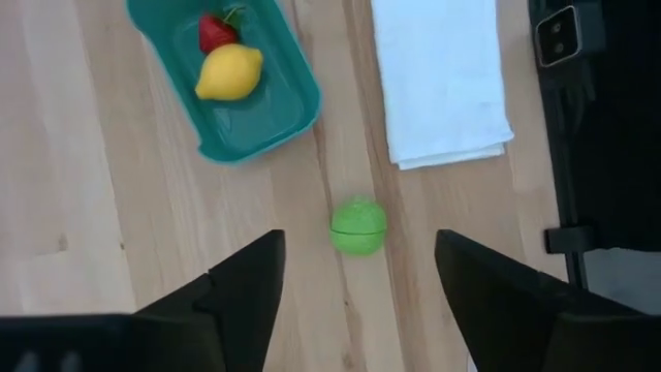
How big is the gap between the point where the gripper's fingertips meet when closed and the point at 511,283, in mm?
48

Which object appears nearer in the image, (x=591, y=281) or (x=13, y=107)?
(x=13, y=107)

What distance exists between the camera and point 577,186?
0.336 m

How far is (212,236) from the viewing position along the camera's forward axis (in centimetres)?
30.4

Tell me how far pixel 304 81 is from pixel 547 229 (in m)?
0.277

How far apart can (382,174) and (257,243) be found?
0.234 m

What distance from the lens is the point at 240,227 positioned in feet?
1.005

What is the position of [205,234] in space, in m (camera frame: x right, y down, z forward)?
(-0.117, 0.041, 0.303)

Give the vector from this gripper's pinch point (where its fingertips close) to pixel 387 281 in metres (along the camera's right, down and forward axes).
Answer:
(0.042, 0.069, 0.211)

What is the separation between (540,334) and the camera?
0.062m

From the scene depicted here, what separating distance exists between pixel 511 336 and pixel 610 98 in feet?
1.158

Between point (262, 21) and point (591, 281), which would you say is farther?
point (591, 281)

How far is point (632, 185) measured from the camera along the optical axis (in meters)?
0.342

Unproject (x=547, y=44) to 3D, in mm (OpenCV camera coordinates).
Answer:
(202, -136, 312)

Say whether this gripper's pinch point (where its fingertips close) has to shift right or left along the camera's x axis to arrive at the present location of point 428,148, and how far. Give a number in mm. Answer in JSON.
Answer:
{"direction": "right", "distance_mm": 76}

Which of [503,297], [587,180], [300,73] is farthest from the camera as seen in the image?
[587,180]

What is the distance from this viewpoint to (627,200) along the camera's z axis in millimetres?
342

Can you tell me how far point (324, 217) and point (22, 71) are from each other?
0.293 metres

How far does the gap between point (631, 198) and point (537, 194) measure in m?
0.105

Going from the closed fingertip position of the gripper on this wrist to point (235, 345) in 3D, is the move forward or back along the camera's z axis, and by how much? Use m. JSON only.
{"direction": "back", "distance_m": 0.042}

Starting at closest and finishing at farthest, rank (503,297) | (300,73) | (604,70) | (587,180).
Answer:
(503,297) < (300,73) < (604,70) < (587,180)

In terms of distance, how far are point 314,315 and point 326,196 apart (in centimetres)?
11.3

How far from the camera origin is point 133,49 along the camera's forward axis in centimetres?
29.6

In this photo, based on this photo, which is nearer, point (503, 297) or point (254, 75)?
point (503, 297)

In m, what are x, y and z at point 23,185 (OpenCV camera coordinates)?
(-0.270, -0.003, 0.288)

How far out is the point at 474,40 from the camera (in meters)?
0.309

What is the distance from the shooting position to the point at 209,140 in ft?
0.904
